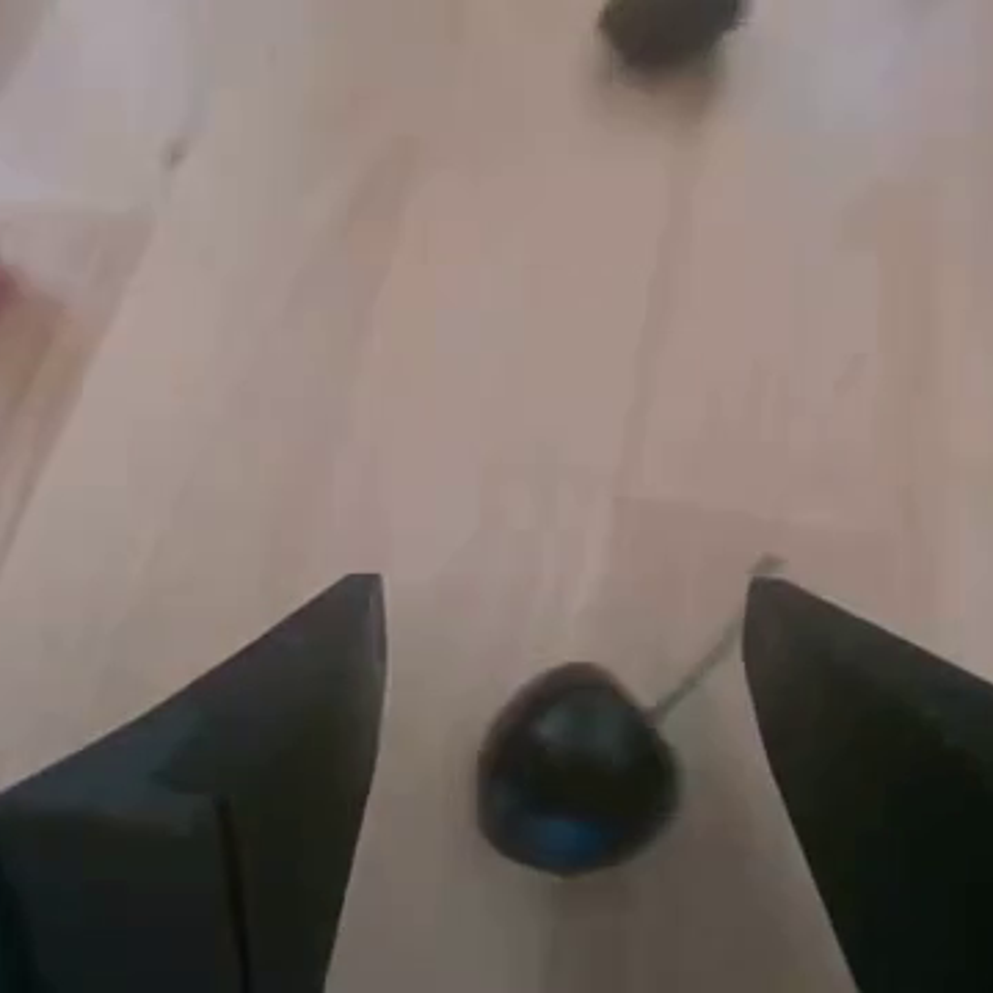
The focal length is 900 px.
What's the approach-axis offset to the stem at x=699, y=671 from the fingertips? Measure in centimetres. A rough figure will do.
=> 1 cm
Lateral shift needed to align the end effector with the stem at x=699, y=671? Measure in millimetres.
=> 18 mm right
